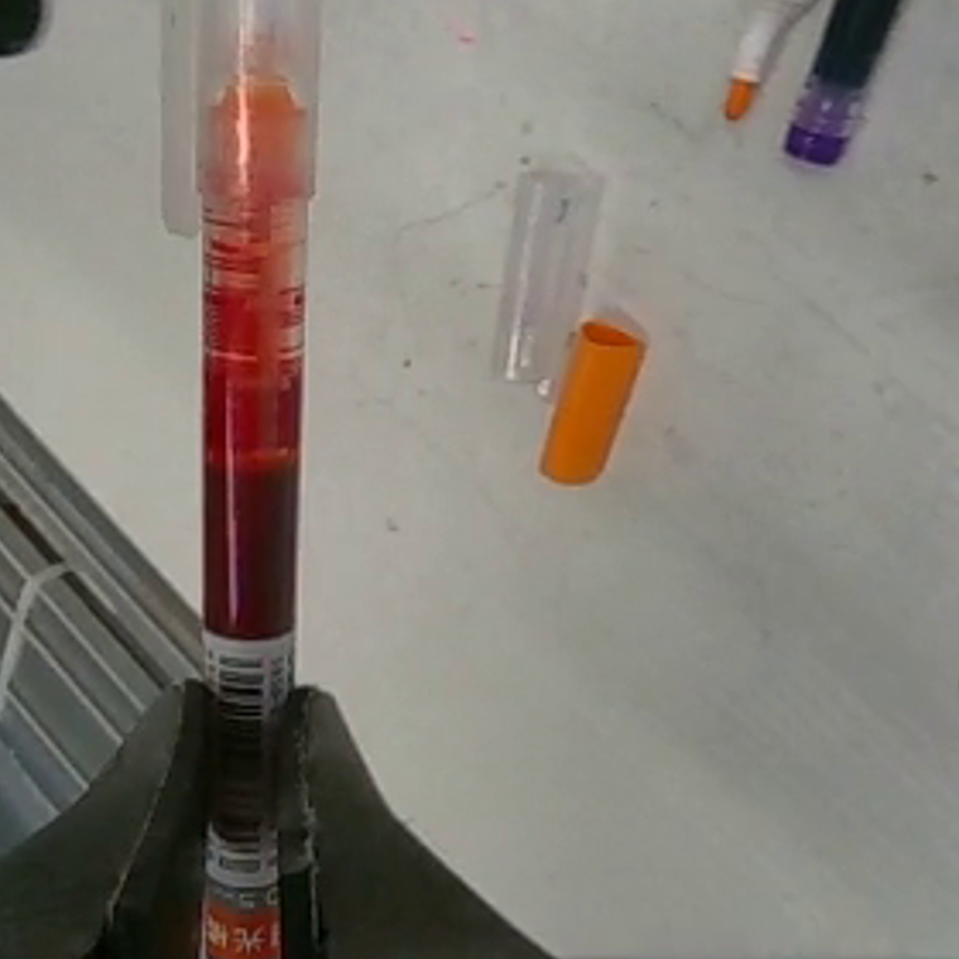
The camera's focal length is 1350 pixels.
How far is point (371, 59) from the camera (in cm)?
27.7
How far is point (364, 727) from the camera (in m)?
0.34
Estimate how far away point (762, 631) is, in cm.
25.6
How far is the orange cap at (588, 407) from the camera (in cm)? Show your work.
Physical size ~ 3.3 cm
Opposite edges: (563, 484), (618, 322)
Size in pixels = sqrt((618 - 563)**2 + (484 - 322)**2) = 171 px
Depth = focal length * physical size / size in pixels = 1350 * 3.3 / 171 = 26.1 cm
